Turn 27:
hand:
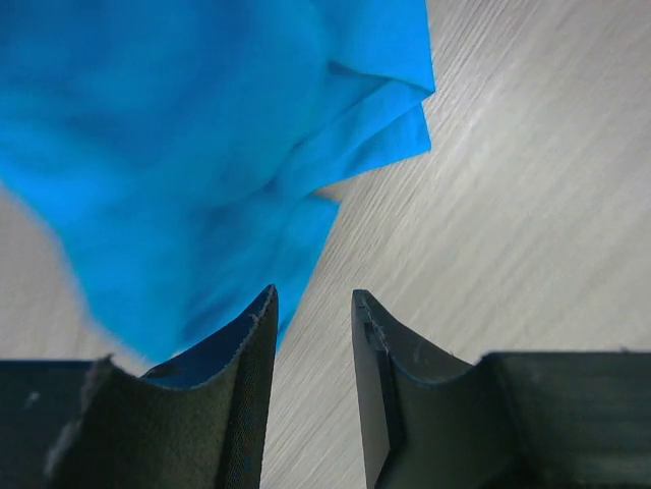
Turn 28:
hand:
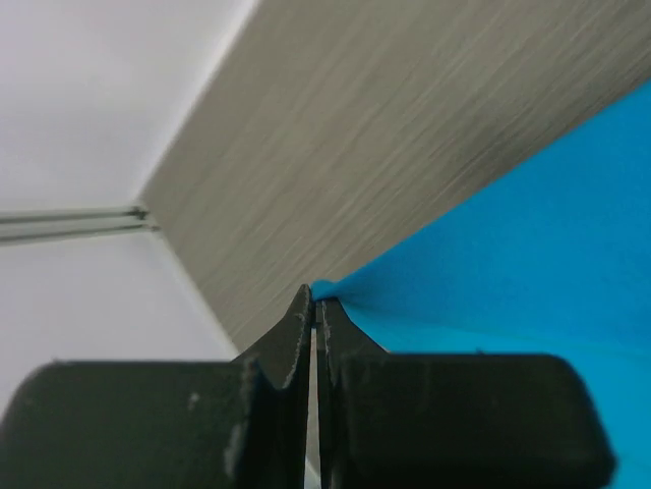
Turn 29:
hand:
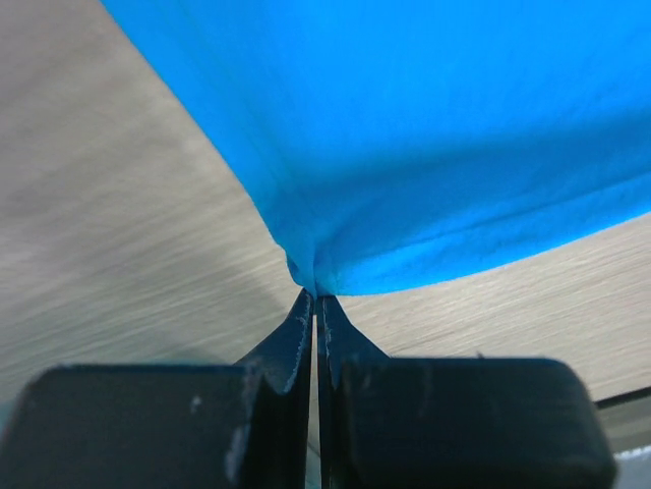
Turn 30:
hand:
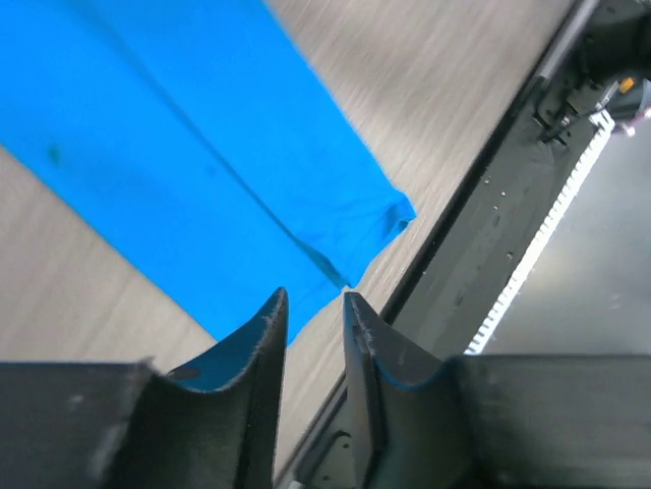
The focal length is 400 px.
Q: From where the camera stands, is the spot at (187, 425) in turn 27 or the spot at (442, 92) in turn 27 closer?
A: spot at (187, 425) in turn 27
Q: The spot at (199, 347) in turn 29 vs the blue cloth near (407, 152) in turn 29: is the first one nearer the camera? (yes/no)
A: no
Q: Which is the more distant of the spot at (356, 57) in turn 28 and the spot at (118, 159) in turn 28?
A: spot at (118, 159) in turn 28
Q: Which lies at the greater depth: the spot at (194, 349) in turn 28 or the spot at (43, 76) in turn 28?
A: spot at (194, 349) in turn 28
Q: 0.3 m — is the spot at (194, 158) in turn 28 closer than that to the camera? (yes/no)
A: no
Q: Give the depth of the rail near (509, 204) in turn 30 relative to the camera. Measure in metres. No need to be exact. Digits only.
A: 0.45
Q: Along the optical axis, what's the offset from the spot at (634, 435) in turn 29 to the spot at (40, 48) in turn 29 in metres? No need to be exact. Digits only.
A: -0.25
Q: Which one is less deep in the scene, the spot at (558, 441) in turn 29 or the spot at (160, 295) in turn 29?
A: spot at (558, 441) in turn 29
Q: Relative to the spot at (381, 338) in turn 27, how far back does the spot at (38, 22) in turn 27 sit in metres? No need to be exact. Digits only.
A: 0.06
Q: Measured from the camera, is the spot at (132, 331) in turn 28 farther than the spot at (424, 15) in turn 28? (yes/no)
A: yes
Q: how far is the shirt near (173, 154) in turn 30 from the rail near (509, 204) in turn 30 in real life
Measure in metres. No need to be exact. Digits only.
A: 0.36
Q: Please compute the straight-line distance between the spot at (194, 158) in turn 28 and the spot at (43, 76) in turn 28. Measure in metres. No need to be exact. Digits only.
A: 0.17
